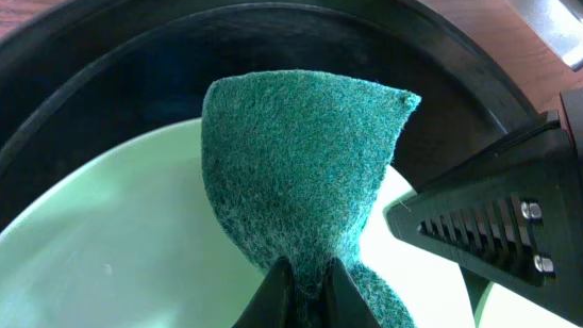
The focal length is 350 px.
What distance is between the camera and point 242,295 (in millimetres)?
144

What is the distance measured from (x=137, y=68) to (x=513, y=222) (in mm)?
163

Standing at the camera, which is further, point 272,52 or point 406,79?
point 406,79

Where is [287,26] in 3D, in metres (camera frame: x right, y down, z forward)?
(-0.002, -0.077, 0.190)

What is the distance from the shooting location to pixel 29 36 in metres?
0.14

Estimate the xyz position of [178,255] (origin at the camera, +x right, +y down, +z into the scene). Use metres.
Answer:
(-0.045, 0.036, 0.141)

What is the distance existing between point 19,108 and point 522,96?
30.4cm

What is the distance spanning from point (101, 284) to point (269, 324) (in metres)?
0.10

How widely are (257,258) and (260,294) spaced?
0.098 ft

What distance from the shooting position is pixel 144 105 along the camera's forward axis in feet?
0.50

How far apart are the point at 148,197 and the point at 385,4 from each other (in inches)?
7.07

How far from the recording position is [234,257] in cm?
14.3

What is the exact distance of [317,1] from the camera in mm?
197

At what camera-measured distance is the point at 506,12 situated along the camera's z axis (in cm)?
30.1

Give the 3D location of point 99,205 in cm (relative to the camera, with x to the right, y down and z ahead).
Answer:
(-7.2, 1.5, 13.3)

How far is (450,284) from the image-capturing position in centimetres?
18.5

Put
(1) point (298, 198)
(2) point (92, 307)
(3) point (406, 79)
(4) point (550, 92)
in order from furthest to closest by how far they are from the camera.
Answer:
(4) point (550, 92) > (3) point (406, 79) > (2) point (92, 307) > (1) point (298, 198)

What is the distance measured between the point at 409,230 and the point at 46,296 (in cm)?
14.5

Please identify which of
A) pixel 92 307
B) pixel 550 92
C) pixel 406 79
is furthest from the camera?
pixel 550 92

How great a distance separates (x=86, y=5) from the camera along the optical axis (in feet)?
0.49

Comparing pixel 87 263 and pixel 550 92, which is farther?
pixel 550 92

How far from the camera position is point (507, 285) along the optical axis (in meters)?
0.13

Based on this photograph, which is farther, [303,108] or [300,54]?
[300,54]
